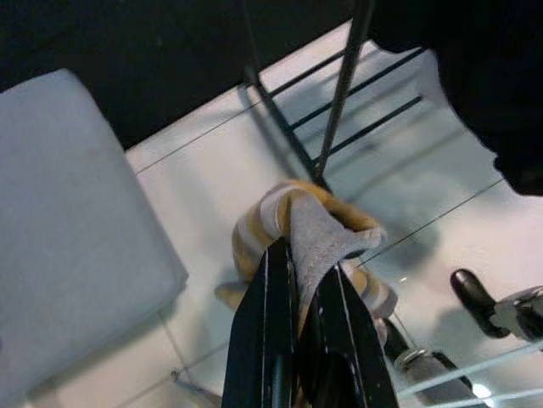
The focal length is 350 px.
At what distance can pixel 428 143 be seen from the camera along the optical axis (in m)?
0.966

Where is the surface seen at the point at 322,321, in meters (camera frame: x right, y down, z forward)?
(0.010, 0.024, 0.071)

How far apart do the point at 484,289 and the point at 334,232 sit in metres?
0.998

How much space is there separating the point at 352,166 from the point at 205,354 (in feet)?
2.101

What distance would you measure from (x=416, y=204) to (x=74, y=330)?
2.784 feet

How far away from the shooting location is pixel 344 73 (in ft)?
1.340

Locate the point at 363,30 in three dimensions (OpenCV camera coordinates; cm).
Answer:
(8.8, -17.2, 33.9)

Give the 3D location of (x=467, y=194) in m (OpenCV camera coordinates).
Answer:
(0.529, -0.025, 0.944)

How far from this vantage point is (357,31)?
0.343 metres

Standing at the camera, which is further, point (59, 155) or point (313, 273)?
point (59, 155)

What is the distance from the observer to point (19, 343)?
1.980 ft

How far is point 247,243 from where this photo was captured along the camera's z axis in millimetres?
138

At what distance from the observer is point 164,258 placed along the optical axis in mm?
677

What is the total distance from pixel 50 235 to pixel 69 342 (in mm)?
199

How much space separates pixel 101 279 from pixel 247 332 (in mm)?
655

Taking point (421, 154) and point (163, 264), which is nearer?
point (163, 264)

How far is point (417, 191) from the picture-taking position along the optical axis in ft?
3.104

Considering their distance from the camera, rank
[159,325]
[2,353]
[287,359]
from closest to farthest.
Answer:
[287,359], [2,353], [159,325]

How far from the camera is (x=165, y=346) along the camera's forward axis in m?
0.901

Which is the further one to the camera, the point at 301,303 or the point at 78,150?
the point at 78,150

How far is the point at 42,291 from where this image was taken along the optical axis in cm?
62.6

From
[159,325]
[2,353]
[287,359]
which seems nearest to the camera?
[287,359]

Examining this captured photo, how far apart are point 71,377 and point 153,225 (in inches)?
21.40
